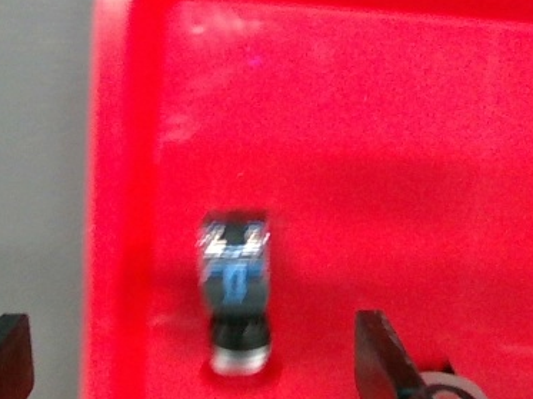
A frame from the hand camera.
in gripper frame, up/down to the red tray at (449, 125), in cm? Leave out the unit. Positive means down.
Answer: -6.1
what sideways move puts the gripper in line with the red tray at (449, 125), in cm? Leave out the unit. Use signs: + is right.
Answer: 11.1
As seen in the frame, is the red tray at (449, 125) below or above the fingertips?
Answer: Above.
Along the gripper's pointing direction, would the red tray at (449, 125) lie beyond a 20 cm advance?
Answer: No.
